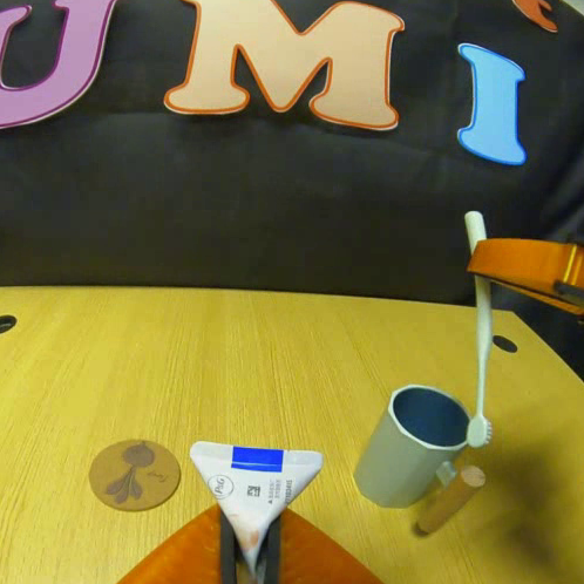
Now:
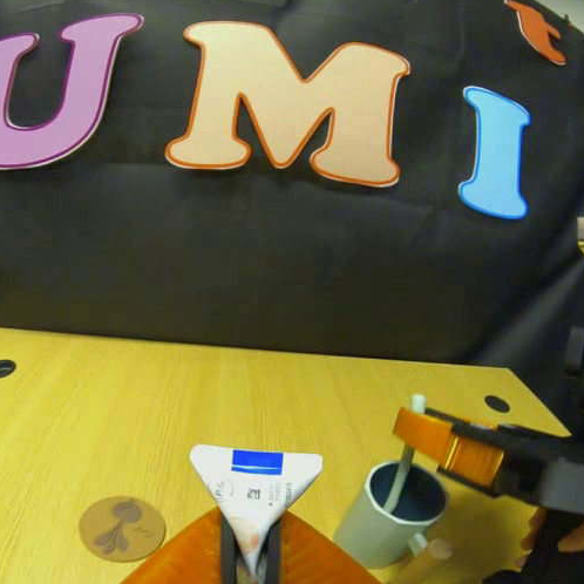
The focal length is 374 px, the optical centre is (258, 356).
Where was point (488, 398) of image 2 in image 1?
[495, 338]
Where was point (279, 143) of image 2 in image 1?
[278, 89]
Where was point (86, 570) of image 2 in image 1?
[98, 523]
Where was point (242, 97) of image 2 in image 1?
[239, 49]
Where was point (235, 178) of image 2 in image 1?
[234, 124]
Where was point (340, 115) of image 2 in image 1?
[337, 64]
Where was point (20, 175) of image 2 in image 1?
[14, 133]
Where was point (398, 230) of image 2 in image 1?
[399, 173]
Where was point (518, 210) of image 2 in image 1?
[518, 157]
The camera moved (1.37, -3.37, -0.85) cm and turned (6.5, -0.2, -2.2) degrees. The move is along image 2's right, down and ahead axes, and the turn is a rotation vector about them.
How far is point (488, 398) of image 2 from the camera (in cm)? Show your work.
Match in image 1: (495, 338)
Lens distortion: too large to triangulate
Depth ≈ 57.0 cm
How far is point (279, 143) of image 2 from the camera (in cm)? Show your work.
Match in image 1: (278, 89)
Lens distortion: too large to triangulate
Depth ≈ 45.1 cm
